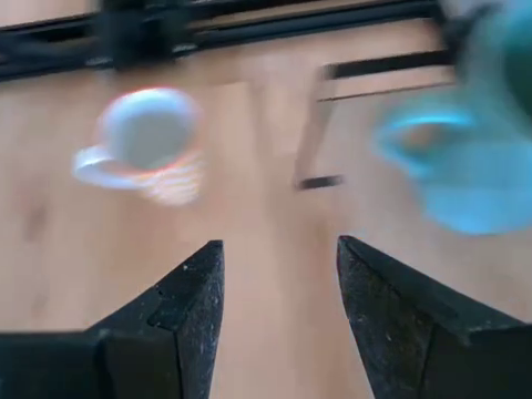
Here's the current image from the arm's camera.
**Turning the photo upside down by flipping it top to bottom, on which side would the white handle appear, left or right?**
Left.

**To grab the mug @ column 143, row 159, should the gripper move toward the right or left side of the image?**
Left.

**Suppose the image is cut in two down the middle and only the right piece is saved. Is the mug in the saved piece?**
No.

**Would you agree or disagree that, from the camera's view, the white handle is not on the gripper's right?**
Agree.

